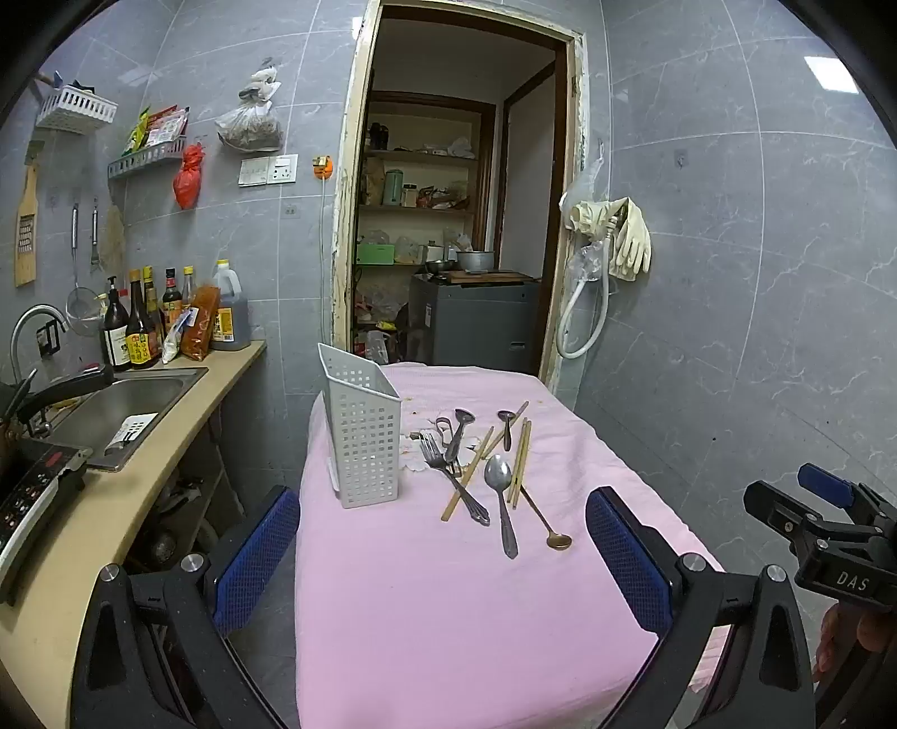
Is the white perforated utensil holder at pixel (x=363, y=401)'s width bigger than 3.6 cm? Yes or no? yes
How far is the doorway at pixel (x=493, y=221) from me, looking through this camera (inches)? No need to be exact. 78 in
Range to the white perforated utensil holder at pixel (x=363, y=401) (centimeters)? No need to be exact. 33 cm
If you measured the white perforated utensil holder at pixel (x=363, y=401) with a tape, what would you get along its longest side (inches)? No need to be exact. 7 in
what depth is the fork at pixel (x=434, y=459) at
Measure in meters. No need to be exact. 0.49 m
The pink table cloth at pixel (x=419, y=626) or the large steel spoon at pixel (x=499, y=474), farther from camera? the large steel spoon
